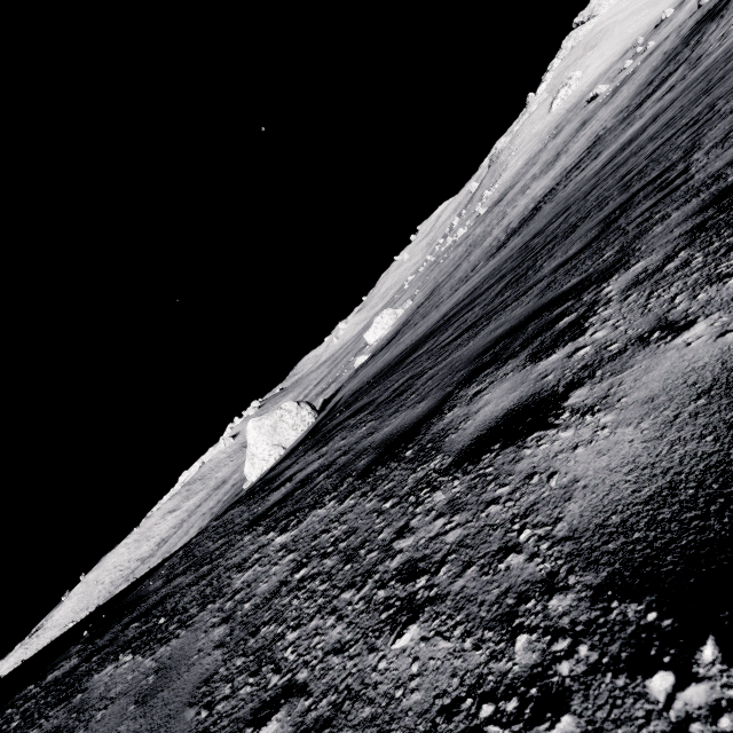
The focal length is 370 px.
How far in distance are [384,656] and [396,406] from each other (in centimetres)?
339

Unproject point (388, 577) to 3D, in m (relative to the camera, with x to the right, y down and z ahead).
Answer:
(0.09, 0.83, 1.44)

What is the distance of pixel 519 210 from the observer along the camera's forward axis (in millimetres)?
33906

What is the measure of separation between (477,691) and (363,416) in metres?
4.80

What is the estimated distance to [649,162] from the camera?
24.4 ft

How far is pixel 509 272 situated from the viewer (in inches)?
392

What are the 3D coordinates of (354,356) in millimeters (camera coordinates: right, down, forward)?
(-1889, -1529, 57562)

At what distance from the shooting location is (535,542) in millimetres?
1089

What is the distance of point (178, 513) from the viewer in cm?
7350

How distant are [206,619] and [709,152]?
23.1ft

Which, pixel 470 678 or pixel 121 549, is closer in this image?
pixel 470 678

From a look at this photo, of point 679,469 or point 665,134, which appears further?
point 665,134

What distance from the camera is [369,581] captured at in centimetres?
152

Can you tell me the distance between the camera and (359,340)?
79625mm

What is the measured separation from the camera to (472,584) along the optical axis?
1.12 metres

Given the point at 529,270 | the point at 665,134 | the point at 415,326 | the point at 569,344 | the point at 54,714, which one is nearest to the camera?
the point at 569,344

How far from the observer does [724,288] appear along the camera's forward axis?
152 centimetres

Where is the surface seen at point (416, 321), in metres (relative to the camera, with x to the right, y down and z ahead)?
(3.78, -3.43, 27.81)

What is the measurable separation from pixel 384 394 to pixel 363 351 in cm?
4588

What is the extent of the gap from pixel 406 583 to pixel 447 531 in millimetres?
243

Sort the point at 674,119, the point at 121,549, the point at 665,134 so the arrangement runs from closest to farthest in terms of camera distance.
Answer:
the point at 665,134
the point at 674,119
the point at 121,549

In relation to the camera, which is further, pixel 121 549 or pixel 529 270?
pixel 121 549

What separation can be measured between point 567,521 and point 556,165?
151 ft
